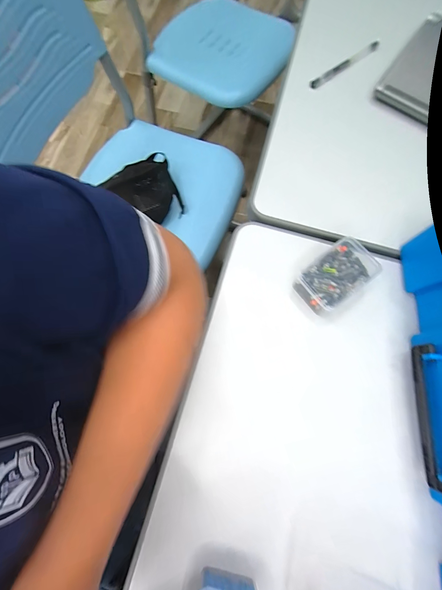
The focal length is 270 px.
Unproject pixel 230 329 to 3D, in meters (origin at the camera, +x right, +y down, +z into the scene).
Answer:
(0.010, 0.036, 0.284)

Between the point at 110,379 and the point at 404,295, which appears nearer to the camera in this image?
the point at 110,379

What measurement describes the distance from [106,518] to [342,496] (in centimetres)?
19.9

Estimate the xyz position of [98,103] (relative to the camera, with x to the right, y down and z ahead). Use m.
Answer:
(-0.512, -0.802, 1.125)

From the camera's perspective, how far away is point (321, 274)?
277 mm

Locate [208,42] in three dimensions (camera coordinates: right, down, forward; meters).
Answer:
(-0.035, -0.698, 0.742)

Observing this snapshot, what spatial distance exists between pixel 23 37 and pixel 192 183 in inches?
14.51

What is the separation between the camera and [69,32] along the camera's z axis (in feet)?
1.592

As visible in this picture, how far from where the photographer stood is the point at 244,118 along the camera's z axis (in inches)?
40.39

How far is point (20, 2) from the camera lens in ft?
1.342

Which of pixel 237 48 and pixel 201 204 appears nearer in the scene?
pixel 201 204

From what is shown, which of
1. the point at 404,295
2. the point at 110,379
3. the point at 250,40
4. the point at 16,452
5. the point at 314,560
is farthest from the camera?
the point at 250,40

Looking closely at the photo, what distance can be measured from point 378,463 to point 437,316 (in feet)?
0.479

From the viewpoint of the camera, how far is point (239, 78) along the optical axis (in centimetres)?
77.7

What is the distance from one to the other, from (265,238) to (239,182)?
39.2 cm

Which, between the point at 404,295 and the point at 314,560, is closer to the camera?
the point at 314,560

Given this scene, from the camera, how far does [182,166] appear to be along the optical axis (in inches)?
26.46

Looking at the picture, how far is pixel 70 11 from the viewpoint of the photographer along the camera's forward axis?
474mm

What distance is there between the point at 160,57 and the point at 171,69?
38 mm

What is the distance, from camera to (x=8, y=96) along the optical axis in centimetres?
47.2

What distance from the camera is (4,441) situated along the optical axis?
0.136 m

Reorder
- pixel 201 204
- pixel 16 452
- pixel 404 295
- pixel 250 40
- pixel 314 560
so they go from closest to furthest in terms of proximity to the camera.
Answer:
1. pixel 16 452
2. pixel 314 560
3. pixel 404 295
4. pixel 201 204
5. pixel 250 40

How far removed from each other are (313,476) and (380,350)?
0.140 m
